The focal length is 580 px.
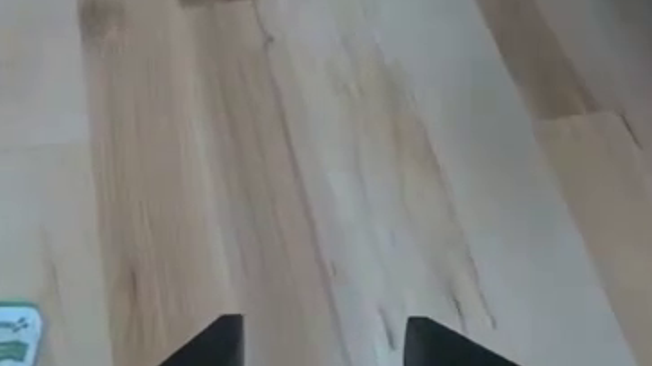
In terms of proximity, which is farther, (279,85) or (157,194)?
(279,85)

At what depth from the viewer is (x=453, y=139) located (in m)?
0.240

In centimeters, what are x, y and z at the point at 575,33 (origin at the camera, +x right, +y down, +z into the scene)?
(10.9, -6.5, 27.4)

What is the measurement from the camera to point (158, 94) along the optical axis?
0.769ft

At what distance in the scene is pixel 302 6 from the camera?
0.265 m

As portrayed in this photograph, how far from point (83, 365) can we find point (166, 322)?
3.0 centimetres

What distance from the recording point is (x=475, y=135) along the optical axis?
24.2 cm

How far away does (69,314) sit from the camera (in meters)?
0.188

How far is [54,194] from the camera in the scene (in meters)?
0.208

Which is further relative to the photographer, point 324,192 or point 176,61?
point 176,61

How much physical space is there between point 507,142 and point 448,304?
0.243 ft

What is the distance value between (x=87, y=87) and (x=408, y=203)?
0.136m

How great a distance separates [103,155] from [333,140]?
8.9cm

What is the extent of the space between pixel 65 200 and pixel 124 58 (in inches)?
2.67

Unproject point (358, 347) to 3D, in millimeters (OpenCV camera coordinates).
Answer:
(11, 56, 195)

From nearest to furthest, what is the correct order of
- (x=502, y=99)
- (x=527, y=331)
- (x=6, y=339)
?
(x=6, y=339)
(x=527, y=331)
(x=502, y=99)

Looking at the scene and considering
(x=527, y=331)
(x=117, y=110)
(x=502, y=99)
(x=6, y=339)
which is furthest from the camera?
(x=502, y=99)

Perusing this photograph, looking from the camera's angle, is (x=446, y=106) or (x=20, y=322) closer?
(x=20, y=322)

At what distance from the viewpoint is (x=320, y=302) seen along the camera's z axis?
20.1cm

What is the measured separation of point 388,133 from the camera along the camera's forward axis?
0.238 metres

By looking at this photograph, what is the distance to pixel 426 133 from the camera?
240mm

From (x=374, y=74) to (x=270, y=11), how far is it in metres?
0.054

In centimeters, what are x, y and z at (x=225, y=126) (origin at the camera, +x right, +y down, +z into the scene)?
(-4.0, -2.2, 23.1)
